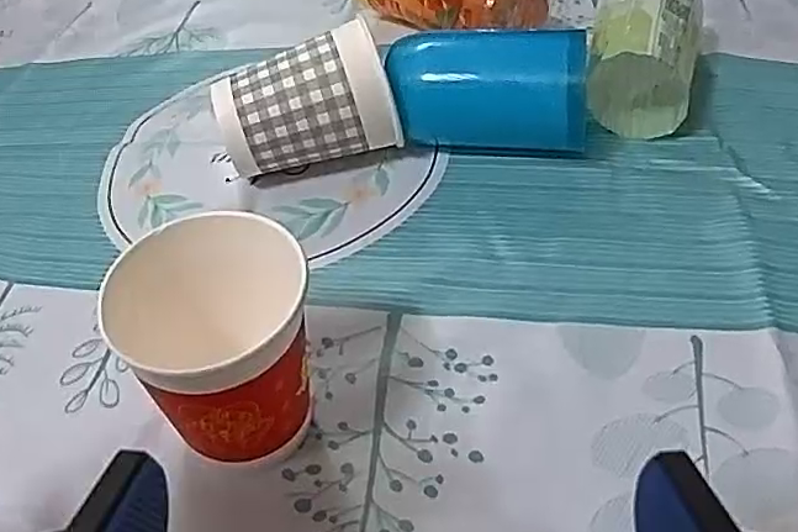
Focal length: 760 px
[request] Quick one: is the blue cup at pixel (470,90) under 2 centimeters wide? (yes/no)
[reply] no
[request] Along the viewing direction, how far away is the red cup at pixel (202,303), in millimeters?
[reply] Around 254 millimeters.
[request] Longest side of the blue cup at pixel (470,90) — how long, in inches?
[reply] It's about 3.7 inches long.
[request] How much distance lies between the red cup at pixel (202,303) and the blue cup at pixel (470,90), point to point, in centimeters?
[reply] 17.5 centimeters or so.
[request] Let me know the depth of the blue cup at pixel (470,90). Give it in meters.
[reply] 0.358 meters, roughly.
